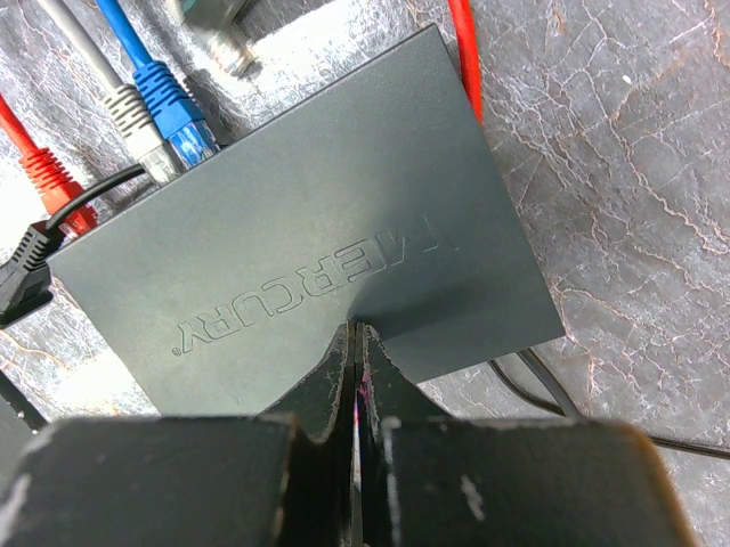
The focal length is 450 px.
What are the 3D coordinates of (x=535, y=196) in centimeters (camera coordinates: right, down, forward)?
(6.2, -2.8, 16.1)

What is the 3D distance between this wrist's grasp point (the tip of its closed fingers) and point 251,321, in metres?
0.038

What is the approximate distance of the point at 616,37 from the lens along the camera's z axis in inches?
5.52

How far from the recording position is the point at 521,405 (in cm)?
19.3

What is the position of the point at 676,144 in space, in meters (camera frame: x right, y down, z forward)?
(0.106, -0.044, 0.149)

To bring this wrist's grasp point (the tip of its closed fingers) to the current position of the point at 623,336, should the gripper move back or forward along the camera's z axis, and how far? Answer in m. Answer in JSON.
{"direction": "forward", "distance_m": 0.027}

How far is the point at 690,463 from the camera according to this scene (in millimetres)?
194

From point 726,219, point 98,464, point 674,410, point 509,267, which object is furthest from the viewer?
point 674,410

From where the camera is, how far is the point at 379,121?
0.125 meters

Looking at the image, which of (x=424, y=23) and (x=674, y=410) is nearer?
(x=424, y=23)

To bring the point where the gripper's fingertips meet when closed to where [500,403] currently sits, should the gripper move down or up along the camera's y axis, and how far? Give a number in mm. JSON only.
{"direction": "down", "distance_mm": 36}

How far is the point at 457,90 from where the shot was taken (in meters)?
0.119

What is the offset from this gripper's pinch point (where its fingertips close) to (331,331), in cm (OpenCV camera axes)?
(-0.9, -0.1, 0.4)

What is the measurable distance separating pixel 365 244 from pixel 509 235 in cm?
4.3

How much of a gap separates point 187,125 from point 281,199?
1.60 inches

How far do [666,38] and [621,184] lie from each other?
0.046 m

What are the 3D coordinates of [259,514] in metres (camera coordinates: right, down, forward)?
(-0.007, 0.016, 0.030)

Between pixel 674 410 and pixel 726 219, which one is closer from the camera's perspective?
pixel 726 219

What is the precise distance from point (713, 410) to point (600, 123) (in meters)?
0.130

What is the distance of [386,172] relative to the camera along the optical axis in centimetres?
13.0

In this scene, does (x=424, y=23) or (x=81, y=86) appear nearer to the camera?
(x=424, y=23)

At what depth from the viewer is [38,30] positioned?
16.0 centimetres

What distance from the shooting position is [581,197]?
0.159 metres

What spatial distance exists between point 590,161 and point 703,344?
8.9 cm

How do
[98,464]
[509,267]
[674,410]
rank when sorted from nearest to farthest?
[98,464] → [509,267] → [674,410]

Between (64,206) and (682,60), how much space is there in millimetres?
218

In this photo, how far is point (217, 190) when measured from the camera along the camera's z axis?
141 mm
